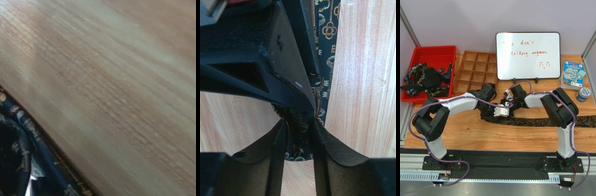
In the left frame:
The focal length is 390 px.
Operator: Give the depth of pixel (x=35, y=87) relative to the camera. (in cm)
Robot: Approximately 11.2 cm
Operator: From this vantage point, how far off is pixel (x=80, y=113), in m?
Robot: Approximately 0.098 m
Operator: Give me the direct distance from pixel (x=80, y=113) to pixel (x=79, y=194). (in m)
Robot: Approximately 0.039 m
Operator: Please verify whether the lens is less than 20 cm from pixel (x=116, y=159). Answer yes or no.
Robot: Yes
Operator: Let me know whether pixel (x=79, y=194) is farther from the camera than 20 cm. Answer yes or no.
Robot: No
